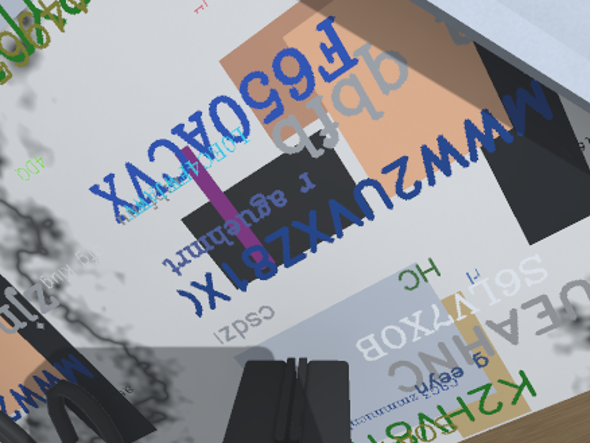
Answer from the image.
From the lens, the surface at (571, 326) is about 11.9 cm away.
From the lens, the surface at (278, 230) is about 12.3 cm away.
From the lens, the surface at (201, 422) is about 15.3 cm away.
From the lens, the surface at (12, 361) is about 15.5 cm away.
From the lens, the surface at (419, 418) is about 13.9 cm away.
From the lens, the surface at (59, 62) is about 11.6 cm away.
